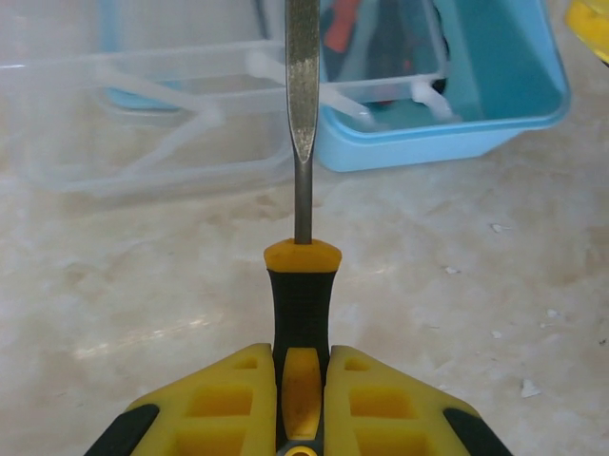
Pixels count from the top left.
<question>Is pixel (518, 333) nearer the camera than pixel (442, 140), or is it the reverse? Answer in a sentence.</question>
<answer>That would be pixel (442, 140).</answer>
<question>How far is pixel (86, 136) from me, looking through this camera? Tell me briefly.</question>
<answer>Estimated at 25.7 cm.</answer>
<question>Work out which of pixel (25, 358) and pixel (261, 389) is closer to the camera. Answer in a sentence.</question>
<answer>Pixel (261, 389) is nearer.</answer>
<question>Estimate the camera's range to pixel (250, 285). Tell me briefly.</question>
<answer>25.1 cm from the camera.</answer>
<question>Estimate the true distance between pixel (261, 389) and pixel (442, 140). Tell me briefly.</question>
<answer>Around 19.8 cm.</answer>
